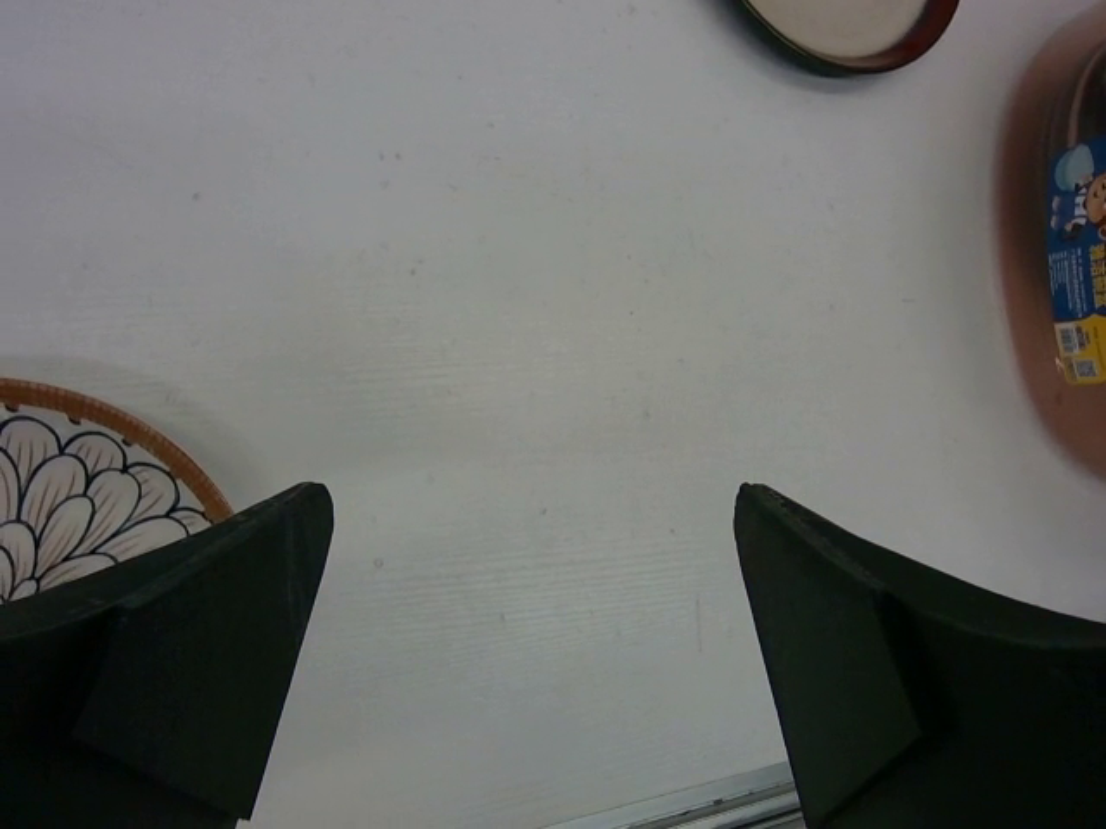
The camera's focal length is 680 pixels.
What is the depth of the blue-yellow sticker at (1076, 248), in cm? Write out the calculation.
Physical size ~ 14.0 cm
Endpoints: (1076, 147), (1076, 382)
Apparent size = 382 - 147 = 235 px
Depth = focal length * physical size / apparent size = 680 * 14.0 / 235 = 40.5 cm
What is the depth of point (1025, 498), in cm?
45.6
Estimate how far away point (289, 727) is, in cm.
30.0
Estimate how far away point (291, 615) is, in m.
0.128
